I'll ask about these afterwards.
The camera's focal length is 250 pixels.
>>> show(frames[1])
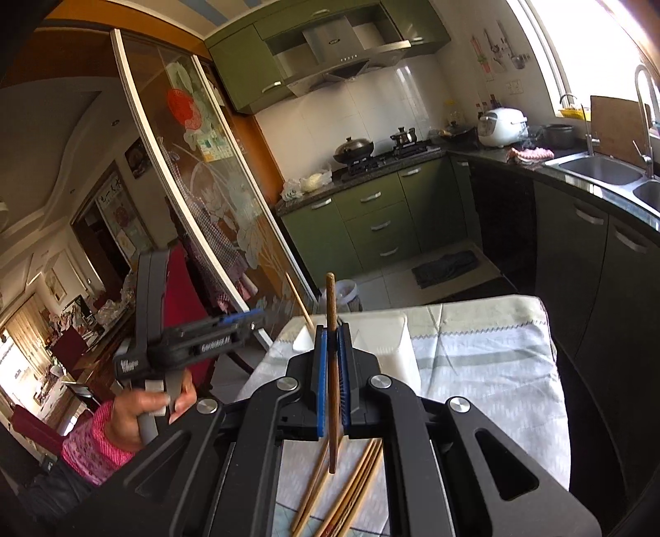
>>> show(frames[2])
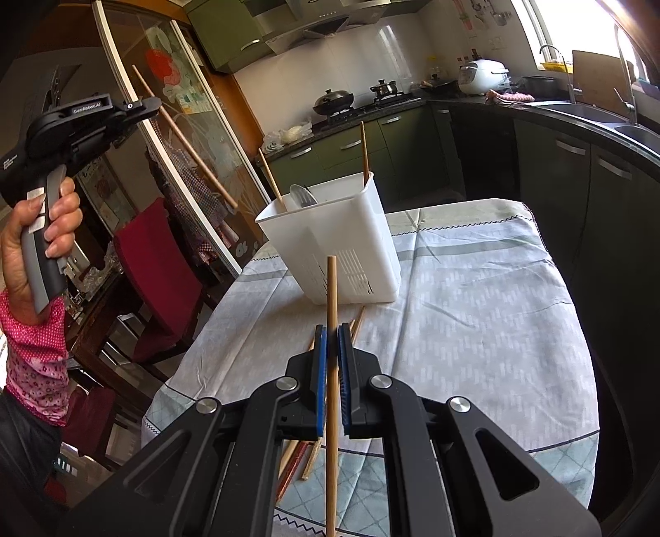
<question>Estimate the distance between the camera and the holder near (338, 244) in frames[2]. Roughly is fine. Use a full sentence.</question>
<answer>The depth at the holder near (338, 244) in frames[2] is 0.3 m.</answer>
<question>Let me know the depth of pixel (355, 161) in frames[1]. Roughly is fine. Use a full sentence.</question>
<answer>Pixel (355, 161) in frames[1] sits 1.8 m from the camera.</answer>
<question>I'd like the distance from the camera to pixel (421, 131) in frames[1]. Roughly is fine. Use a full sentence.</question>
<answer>The estimated depth of pixel (421, 131) in frames[1] from the camera is 1.9 m.</answer>
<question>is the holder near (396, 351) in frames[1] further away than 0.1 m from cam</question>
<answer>yes</answer>
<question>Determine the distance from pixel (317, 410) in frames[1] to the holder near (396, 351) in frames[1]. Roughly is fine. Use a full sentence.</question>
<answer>The distance from pixel (317, 410) in frames[1] to the holder near (396, 351) in frames[1] is 0.2 m.</answer>
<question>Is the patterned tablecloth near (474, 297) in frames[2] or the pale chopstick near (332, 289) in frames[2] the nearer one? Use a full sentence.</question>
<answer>For the patterned tablecloth near (474, 297) in frames[2] versus the pale chopstick near (332, 289) in frames[2], closer to the camera is the pale chopstick.</answer>
